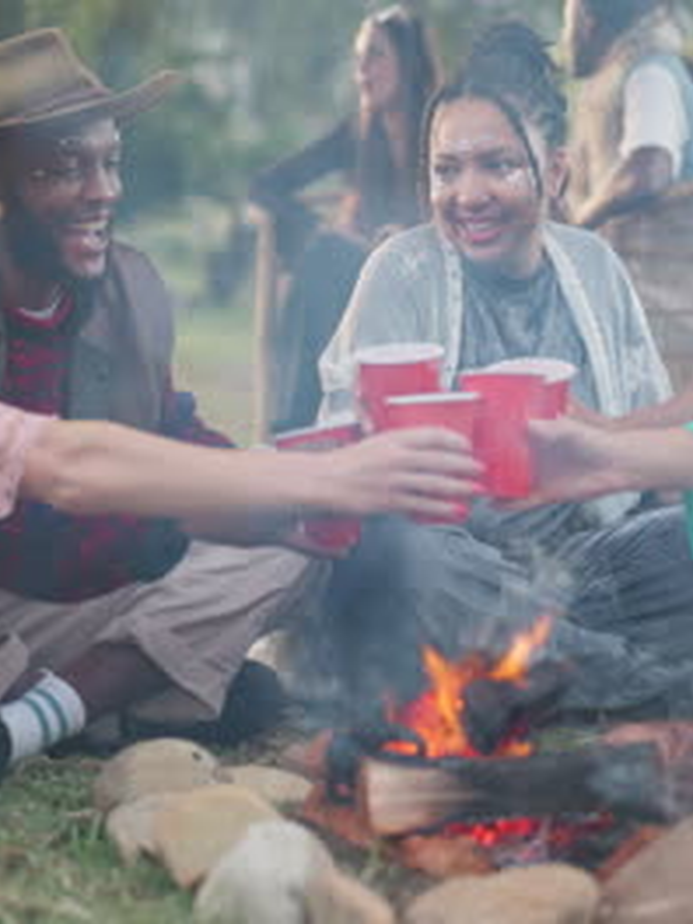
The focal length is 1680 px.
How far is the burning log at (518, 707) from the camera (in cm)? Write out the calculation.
Opposite edges: (464, 716), (571, 683)
Physical span: about 18.7 cm
Span in the image = sqrt((571 - 464)^2 + (716 - 683)^2) = 112 px
Depth = focal length * physical span / span in the image = 1680 * 18.7 / 112 = 280.5 cm
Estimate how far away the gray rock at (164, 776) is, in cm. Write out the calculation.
Opposite edges: (93, 790), (218, 759)
Physical span: about 23.7 cm
Span in the image = sqrt((218 - 93)^2 + (790 - 759)^2) = 129 px
Depth = focal length * physical span / span in the image = 1680 * 23.7 / 129 = 308.7 cm
